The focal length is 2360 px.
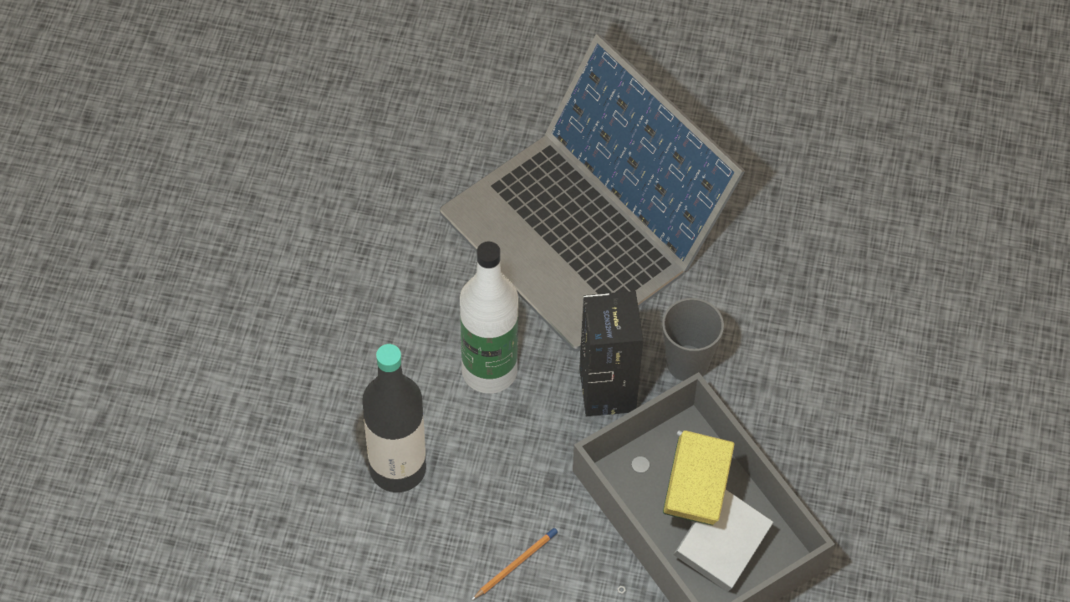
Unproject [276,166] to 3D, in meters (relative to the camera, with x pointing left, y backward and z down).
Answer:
(0.372, -3.394, -0.193)

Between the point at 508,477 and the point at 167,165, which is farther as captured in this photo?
the point at 167,165

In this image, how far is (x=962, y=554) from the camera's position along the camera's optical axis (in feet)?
10.140

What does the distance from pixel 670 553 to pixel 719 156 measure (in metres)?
0.546

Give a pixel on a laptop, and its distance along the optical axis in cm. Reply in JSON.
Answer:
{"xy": [600, 196], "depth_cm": 336.0}

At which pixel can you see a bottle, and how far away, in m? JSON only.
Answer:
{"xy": [394, 425], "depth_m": 2.967}

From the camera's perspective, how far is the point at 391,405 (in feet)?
9.676

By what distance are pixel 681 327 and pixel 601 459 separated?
0.705 ft

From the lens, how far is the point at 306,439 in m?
3.167

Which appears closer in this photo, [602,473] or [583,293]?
[602,473]

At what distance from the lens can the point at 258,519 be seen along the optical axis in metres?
3.104

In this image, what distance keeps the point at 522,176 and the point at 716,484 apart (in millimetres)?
595

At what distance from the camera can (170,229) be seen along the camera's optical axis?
3337mm

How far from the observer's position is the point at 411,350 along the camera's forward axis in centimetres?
324.0

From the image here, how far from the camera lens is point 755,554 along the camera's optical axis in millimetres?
3084

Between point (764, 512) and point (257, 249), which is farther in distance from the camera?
point (257, 249)

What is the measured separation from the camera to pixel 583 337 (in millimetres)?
3111

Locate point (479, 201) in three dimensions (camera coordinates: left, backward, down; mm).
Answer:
(79, -3354, -142)

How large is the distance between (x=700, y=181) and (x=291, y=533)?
0.734m
